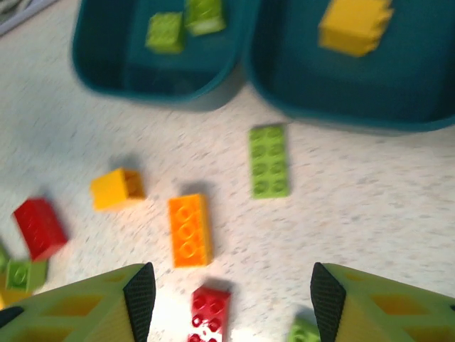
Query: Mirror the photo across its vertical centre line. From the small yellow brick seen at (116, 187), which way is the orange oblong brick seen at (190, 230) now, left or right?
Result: left
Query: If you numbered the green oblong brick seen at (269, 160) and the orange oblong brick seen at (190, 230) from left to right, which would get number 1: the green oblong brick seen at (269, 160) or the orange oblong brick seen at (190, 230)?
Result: the orange oblong brick
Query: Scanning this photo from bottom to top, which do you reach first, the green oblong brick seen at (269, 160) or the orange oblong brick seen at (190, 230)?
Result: the orange oblong brick
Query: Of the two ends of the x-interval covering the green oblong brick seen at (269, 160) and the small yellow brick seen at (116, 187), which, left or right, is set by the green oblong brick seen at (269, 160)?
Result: right
